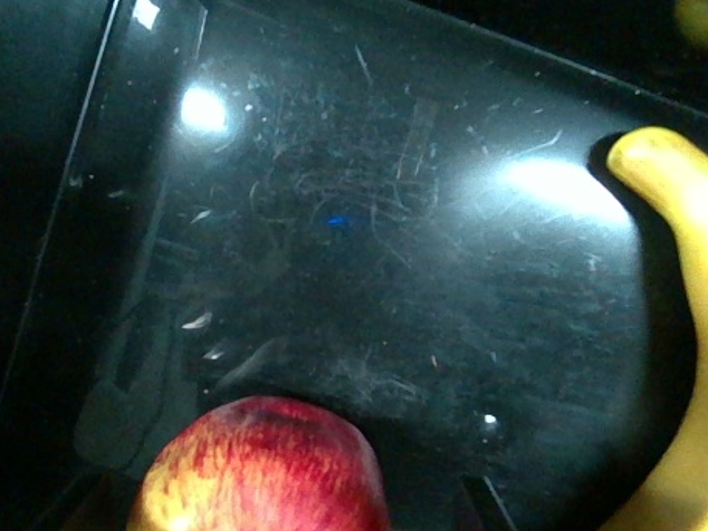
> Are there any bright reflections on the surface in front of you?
Yes, several bright glare spots.
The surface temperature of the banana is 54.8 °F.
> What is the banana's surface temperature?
54.8 °F
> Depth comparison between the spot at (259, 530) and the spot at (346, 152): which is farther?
spot at (346, 152)
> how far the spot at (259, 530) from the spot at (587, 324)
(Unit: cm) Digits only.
11.5
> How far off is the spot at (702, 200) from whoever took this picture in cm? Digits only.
16.0
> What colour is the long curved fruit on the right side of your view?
It is yellow.
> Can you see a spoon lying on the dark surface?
No, there isn't one.
